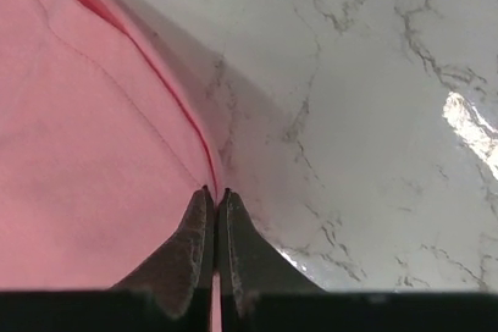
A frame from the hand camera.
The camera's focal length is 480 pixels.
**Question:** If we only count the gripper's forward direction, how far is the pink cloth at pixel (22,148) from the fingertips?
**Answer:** Roughly 0.048 metres.

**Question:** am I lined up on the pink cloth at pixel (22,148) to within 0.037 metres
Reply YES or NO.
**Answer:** NO.

